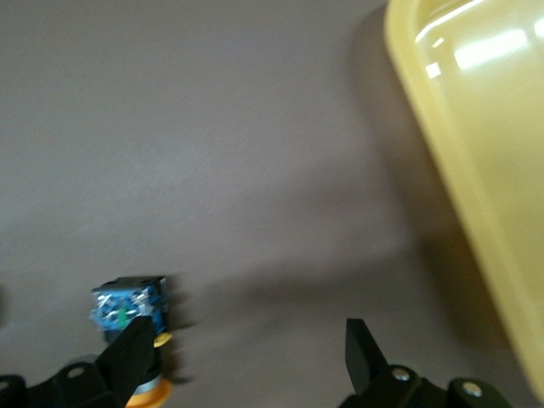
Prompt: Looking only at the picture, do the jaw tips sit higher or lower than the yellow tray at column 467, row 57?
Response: Lower

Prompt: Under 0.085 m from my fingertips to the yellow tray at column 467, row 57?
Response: No

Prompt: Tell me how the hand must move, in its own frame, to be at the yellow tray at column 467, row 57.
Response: 0.123 m to the right, then 0.142 m up, then 0.040 m forward

